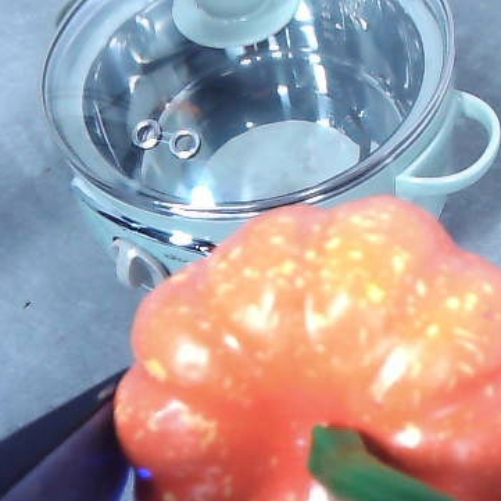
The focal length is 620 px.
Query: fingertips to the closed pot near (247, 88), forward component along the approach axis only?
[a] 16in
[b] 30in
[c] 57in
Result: [a]
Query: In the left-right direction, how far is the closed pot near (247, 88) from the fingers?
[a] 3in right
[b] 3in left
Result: [b]
